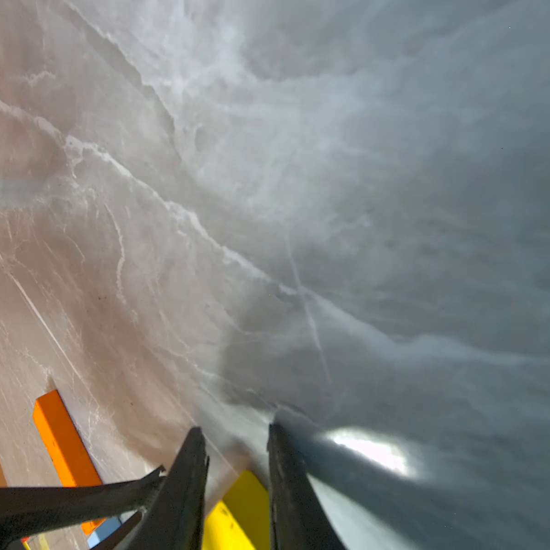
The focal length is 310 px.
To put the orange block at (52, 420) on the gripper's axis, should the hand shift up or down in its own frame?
Down.
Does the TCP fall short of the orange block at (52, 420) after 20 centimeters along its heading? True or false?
False.
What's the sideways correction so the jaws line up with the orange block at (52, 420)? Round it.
5 inches to the left.
